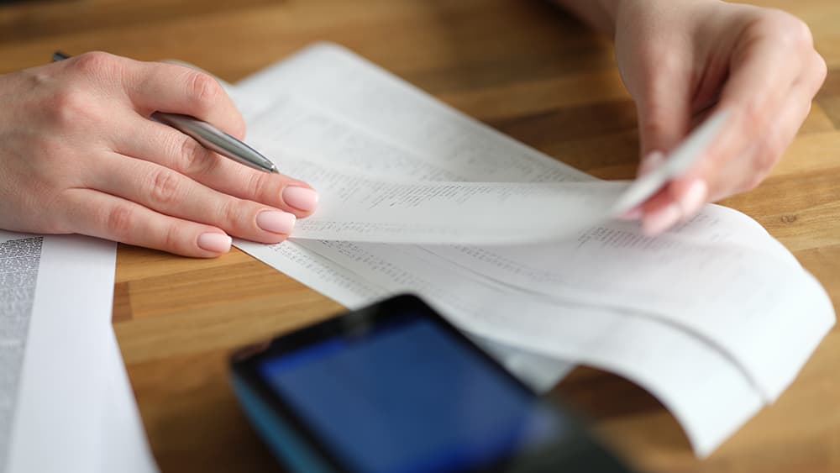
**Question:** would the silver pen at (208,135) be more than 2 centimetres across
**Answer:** no

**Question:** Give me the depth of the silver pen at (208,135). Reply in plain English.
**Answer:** From the lens, the silver pen at (208,135) is about 0.539 metres away.

